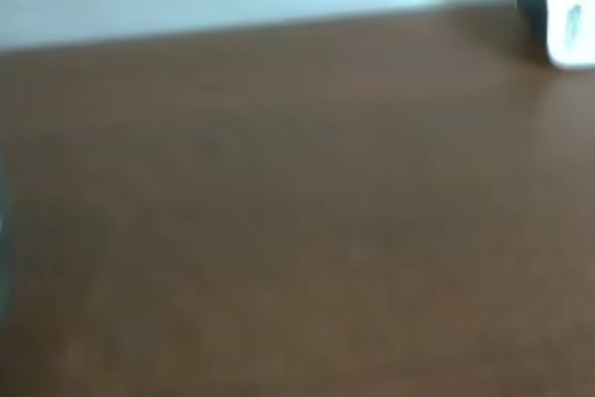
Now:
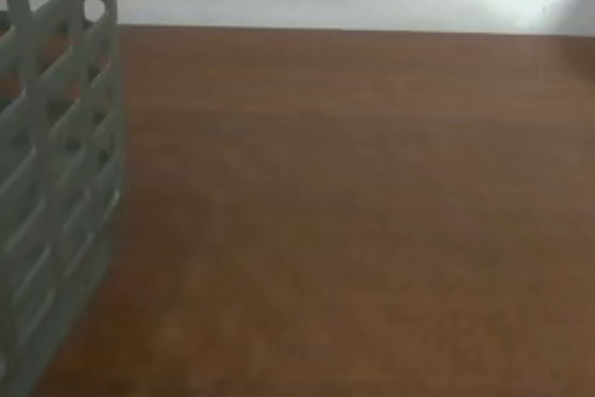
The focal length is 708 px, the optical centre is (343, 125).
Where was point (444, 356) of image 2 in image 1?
[352, 339]
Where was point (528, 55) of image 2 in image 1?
[421, 29]
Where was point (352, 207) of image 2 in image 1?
[254, 203]
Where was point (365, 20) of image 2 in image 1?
[258, 14]
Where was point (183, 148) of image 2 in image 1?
[77, 168]
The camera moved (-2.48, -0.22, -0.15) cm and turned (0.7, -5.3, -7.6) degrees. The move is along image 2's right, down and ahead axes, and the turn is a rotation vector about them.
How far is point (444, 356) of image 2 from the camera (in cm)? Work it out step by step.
In image 1: (352, 339)
Lens distortion: small
Without the rotation = (352, 339) rotated by (-0.7, 5.3, 7.6) degrees = (388, 353)
Shift in x = 388 − 444 = -56 px
Pixels from centre = 388 − 343 = 45 px
Depth = (focal length × move right − pixels from centre × move ahead) / shift = (708 × (-2.48) − 45 × (-0.15)) / (-56) = (-1755.84 − (-6.75)) / (-56) = -1749.09 / (-56) = 31.2 cm
